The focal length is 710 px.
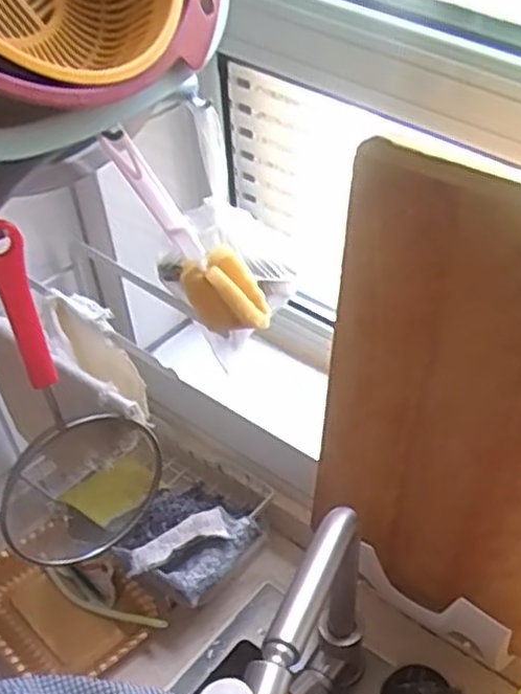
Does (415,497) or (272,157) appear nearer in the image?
(415,497)

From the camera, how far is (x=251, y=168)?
0.812 meters

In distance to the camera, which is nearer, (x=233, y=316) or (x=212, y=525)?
(x=233, y=316)

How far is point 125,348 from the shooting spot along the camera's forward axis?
647mm

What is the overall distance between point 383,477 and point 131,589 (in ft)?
1.027

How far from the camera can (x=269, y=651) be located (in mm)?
374

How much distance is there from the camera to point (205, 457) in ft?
2.805

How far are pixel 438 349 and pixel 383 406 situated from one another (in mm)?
81

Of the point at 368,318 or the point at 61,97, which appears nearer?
the point at 61,97

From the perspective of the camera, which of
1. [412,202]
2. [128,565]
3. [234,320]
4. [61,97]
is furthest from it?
[128,565]

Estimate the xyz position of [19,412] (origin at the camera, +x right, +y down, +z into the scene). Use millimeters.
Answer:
(-218, 65, 686)

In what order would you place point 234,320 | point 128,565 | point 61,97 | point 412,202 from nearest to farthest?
point 61,97
point 412,202
point 234,320
point 128,565

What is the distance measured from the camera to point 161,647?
72.5 centimetres

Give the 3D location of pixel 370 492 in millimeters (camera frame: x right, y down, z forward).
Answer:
(101, 133, 638)

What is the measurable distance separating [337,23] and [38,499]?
0.568 meters

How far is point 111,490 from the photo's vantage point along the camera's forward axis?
0.798 m

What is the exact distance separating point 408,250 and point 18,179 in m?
0.254

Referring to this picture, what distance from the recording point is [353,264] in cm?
56.7

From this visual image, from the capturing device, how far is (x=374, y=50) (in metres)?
0.617

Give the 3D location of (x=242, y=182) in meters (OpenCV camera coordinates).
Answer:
(-0.015, -0.166, 0.807)

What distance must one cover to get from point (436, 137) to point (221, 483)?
0.437 metres

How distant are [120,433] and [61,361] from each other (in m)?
0.074

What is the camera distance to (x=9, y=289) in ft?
1.580
